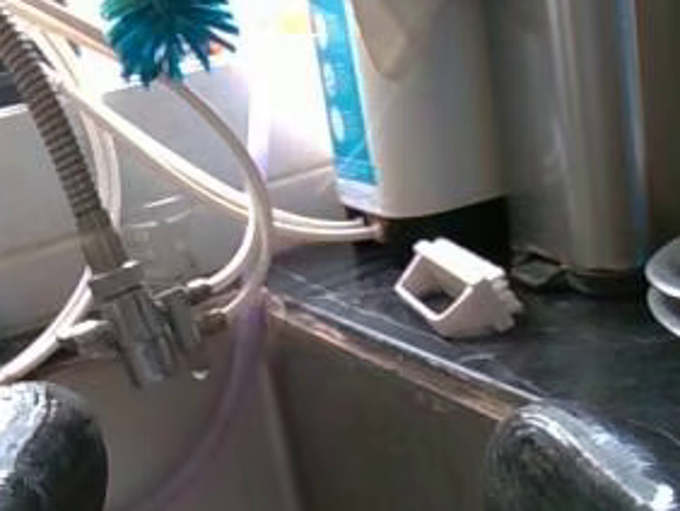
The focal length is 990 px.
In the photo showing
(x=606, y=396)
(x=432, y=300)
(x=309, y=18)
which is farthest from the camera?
(x=309, y=18)

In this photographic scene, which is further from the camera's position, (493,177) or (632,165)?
(493,177)

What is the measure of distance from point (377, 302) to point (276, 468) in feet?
0.492

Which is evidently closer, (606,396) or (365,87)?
(606,396)

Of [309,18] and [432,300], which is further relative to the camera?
[309,18]

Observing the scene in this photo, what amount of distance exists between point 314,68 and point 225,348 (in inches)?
6.95

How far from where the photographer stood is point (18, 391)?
9.6cm

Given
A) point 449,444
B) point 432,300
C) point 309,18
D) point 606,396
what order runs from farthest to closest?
point 309,18
point 432,300
point 449,444
point 606,396

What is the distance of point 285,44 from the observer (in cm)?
59.2

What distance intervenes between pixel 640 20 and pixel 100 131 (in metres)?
0.271

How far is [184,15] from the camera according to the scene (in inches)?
16.75

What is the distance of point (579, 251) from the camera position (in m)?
0.434

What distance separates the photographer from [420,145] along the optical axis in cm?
50.6

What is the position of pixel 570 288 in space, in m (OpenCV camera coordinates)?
(0.101, 0.015, 0.446)

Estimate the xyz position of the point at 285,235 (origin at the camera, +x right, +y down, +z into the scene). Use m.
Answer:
(-0.031, -0.011, 0.537)

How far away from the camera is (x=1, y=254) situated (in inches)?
21.52

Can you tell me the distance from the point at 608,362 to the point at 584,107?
12.0 cm

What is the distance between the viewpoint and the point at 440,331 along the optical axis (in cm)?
41.5

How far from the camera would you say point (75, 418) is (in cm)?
9.6

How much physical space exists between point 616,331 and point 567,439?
30.7 centimetres

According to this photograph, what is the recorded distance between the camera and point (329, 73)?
0.552m

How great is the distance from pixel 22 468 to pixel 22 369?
438mm

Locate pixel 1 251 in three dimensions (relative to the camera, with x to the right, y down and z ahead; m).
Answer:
(-0.196, -0.003, 0.546)
